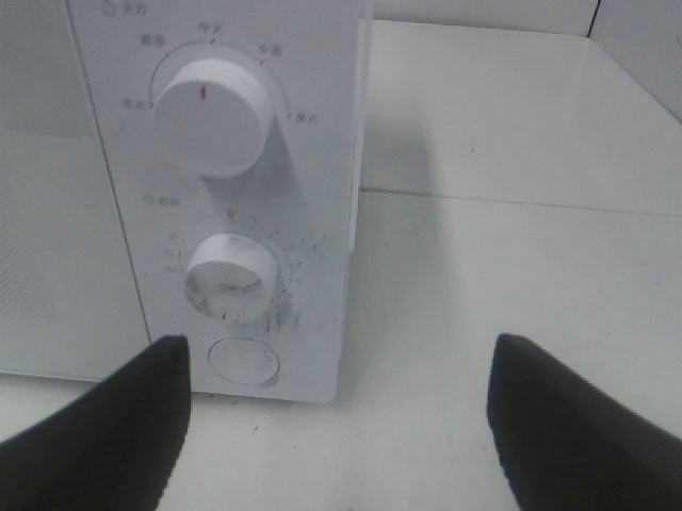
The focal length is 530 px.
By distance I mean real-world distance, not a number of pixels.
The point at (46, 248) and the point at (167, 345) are 0.157 meters apart.
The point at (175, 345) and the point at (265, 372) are 0.169 meters apart.
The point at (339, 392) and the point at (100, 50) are 0.216 meters apart.
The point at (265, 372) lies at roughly 0.270 meters from the camera.
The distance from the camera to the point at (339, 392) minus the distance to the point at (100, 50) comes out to 0.131 meters.
